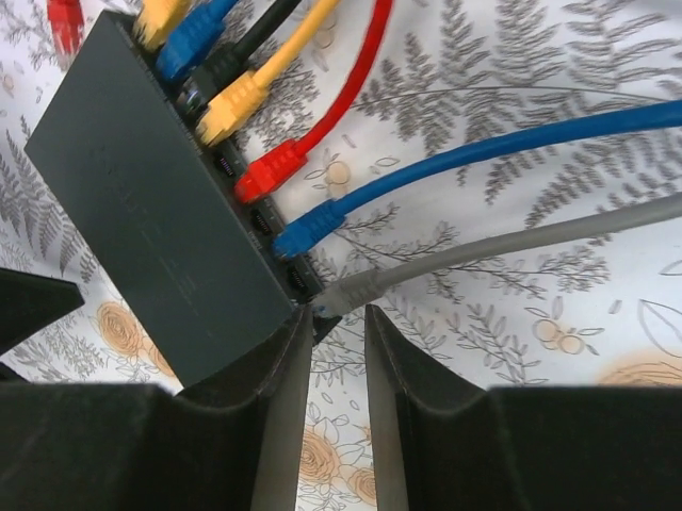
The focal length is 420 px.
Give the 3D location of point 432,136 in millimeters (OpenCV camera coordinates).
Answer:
(34, -47, 157)

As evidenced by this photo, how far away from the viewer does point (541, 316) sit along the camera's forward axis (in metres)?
0.16

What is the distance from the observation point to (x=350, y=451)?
226mm

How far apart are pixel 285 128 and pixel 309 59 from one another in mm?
30

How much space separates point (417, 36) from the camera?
0.15 metres

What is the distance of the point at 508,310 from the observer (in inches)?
6.57

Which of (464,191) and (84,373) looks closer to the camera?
(464,191)

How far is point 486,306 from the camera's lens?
0.558 ft

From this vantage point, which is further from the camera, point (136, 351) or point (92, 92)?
point (136, 351)

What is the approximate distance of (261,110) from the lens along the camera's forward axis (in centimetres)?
18.2

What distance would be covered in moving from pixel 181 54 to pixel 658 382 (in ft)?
0.72

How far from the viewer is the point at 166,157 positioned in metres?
0.18

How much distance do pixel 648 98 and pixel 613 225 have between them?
4.0 cm

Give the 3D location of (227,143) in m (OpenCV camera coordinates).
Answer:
(-0.050, -0.051, 0.182)

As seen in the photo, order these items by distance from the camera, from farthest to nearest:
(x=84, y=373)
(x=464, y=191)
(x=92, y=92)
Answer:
1. (x=84, y=373)
2. (x=92, y=92)
3. (x=464, y=191)

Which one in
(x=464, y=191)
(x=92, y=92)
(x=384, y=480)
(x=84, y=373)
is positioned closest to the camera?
(x=384, y=480)

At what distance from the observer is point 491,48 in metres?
0.14

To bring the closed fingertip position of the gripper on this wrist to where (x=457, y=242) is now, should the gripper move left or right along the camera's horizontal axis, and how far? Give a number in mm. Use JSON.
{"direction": "right", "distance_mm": 48}

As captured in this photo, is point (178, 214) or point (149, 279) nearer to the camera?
point (178, 214)

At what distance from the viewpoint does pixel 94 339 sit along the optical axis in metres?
0.29

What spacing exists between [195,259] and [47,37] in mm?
149

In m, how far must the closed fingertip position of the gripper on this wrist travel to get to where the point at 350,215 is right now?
0.05

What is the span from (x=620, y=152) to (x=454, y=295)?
0.253ft

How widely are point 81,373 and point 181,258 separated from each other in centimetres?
19.0

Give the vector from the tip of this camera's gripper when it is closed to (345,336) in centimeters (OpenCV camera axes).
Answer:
(0.3, 1.8, 5.3)

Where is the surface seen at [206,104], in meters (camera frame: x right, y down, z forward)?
(-0.054, -0.062, 0.166)

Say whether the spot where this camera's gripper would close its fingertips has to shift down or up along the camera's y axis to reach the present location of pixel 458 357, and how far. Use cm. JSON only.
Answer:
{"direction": "down", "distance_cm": 2.3}
